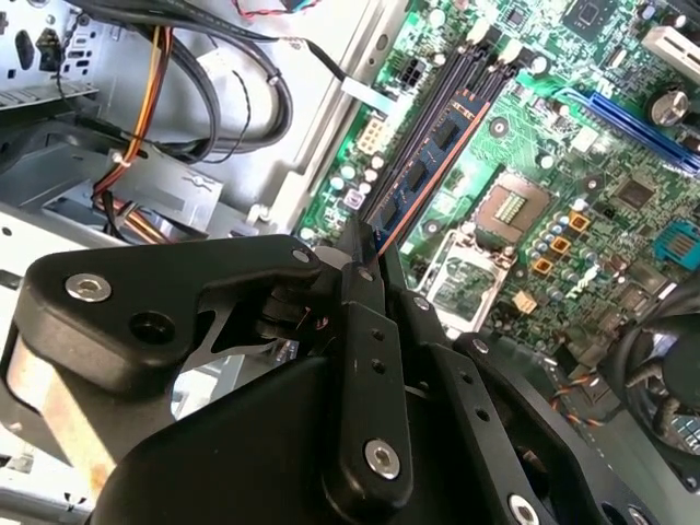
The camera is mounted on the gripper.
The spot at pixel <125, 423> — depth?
6.2 centimetres
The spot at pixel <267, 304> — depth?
10.5 centimetres
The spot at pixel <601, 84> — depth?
25.1 centimetres
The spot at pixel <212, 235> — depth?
24.9 centimetres
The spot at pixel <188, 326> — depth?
7.1 centimetres
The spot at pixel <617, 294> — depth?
31.9 centimetres
